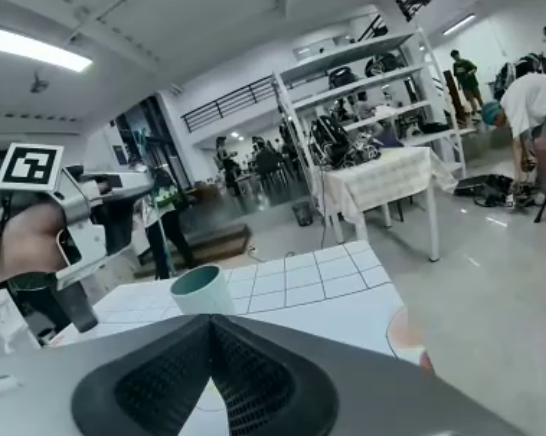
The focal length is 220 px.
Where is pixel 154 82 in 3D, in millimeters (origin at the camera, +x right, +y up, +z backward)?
(-1661, 2054, -2565)

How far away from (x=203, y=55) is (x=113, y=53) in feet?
4.223

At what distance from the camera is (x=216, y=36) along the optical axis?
8.043 feet

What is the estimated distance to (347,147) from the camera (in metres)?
1.507

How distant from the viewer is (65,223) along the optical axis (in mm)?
153

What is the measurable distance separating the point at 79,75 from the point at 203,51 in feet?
5.755

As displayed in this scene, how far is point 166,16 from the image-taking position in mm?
1632

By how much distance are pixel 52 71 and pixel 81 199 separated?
115.28 inches

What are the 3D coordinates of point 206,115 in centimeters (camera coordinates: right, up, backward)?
(-169.3, 279.6, -533.5)

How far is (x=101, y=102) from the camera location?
99.03 inches

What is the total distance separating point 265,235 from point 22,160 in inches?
115.76

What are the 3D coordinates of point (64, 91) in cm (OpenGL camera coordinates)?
(-261.3, 169.2, -171.1)

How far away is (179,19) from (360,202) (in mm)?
2704

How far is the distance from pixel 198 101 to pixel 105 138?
2.968 meters

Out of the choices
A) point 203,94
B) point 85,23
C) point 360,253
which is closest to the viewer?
point 360,253

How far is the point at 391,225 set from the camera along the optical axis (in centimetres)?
214.9

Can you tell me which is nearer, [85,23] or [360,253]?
[360,253]

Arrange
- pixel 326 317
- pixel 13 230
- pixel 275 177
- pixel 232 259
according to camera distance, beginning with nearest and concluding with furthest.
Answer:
pixel 13 230, pixel 326 317, pixel 232 259, pixel 275 177

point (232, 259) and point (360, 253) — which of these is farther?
point (232, 259)

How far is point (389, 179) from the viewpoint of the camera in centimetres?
126.3

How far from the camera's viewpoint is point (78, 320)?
1.305 ft

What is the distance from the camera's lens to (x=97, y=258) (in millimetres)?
171

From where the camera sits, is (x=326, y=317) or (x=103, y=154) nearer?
(x=326, y=317)
